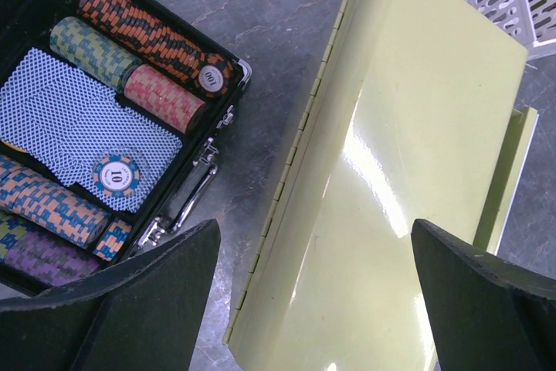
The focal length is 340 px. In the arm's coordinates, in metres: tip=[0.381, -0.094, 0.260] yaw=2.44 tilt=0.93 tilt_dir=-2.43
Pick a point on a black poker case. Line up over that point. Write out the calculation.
Black poker case: pixel (22, 19)
Spot straight below the gripper: (297, 220)
Error right in the picture ≈ -0.230 m
Error up in the picture ≈ 0.176 m
Picture right, in the arm's axes = (cos(yaw), sin(yaw)) = (cos(2.44), sin(2.44)) = (-0.764, 0.645)
Picture up, in the arm's axes = (-sin(yaw), cos(yaw)) = (-0.645, -0.764)
Move = error right · picture right + error up · picture up = -0.230 · (-0.764, 0.645) + 0.176 · (-0.645, -0.764) = (0.062, -0.283) m
Goal = tip + move = (0.381, -0.094) + (0.062, -0.283) = (0.443, -0.377) m
Distance to move = √(0.062² + (-0.283)²) = 0.290 m
Already lined up (within 0.02 m)? 0.290 ≥ 0.02, so no
